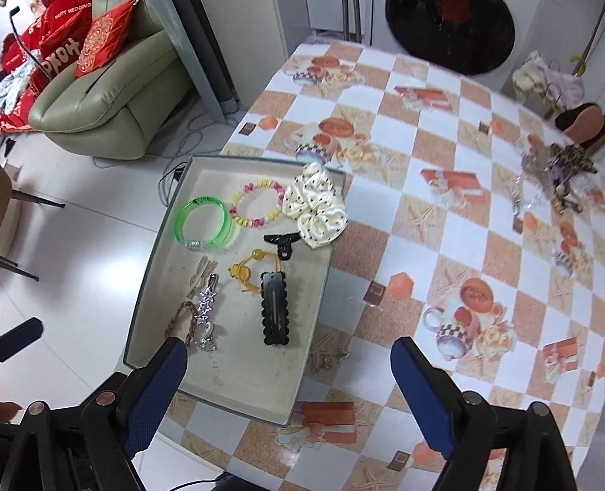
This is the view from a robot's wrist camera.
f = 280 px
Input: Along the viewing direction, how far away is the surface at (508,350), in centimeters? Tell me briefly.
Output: The surface at (508,350) sits 26.1 cm from the camera.
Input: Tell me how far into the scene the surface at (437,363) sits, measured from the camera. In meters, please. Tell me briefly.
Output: Looking through the camera, the surface at (437,363) is about 0.269 m away.
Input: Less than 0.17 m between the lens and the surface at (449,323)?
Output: No
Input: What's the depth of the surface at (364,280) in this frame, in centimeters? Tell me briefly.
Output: The camera sees the surface at (364,280) at a depth of 30.9 cm.
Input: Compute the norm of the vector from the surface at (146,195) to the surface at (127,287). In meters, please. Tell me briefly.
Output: The estimated distance from the surface at (127,287) to the surface at (146,195) is 0.406 m.
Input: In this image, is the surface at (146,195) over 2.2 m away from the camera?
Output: No
